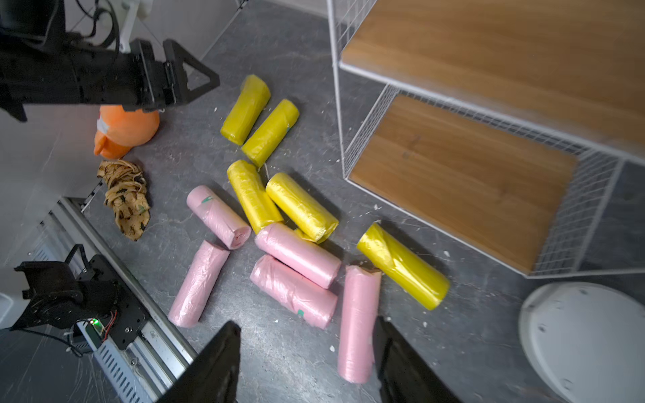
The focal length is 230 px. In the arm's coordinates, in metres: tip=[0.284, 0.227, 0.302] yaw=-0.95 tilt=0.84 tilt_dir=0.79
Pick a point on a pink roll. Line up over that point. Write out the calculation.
Pink roll: pixel (359, 320)
Going straight down, the gripper lands at: (344, 303)
Gap right in the picture ~ 0.020 m
Gap up in the picture ~ -0.020 m
Picture right, in the arm's axes = (cos(yaw), sin(yaw)) = (cos(-0.95), sin(-0.95)) = (0.582, -0.813)
Picture up, in the arm's axes = (-sin(yaw), cos(yaw)) = (0.813, 0.582)
Move = gap right * picture right + gap up * picture up = 0.020 * (0.582, -0.813) + (-0.020) * (0.813, 0.582) = (-0.005, -0.028) m
Goal = tip + move = (0.284, 0.227) + (-0.005, -0.028) = (0.279, 0.199) m
Distance to move = sqrt((-0.005)**2 + (-0.028)**2) = 0.028 m
Lined up to begin with (within 0.02 m)? 0.028 >= 0.02, so no
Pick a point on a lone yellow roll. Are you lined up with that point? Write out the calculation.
Lone yellow roll: pixel (402, 267)
Going straight down, the gripper lands at: (344, 303)
Gap right in the picture ~ 0.085 m
Gap up in the picture ~ 0.045 m
Picture right, in the arm's axes = (cos(yaw), sin(yaw)) = (cos(-0.95), sin(-0.95)) = (0.582, -0.813)
Picture up, in the arm's axes = (-sin(yaw), cos(yaw)) = (0.813, 0.582)
Move = gap right * picture right + gap up * picture up = 0.085 * (0.582, -0.813) + 0.045 * (0.813, 0.582) = (0.086, -0.043) m
Goal = tip + move = (0.284, 0.227) + (0.086, -0.043) = (0.370, 0.184) m
Distance to move = sqrt(0.086**2 + (-0.043)**2) = 0.096 m
Lined up (within 0.02 m)? 0.096 >= 0.02, so no
